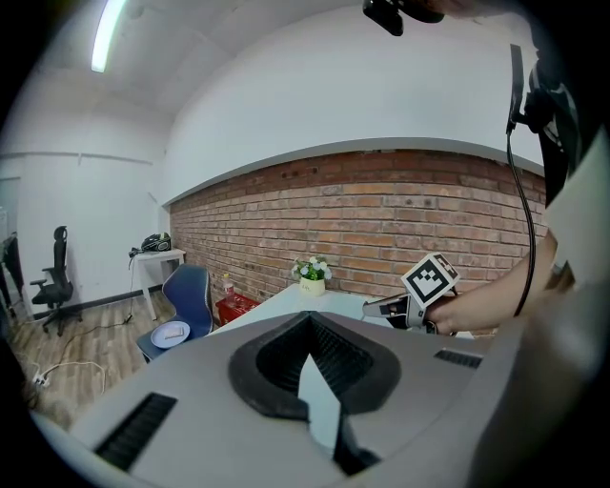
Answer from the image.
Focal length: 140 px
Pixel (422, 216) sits 50.8cm from the camera.
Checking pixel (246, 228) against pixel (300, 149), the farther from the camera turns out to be pixel (246, 228).
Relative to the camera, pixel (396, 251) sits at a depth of 57.0cm.
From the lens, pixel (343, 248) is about 67.4cm away.
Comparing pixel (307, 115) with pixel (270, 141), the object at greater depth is pixel (270, 141).
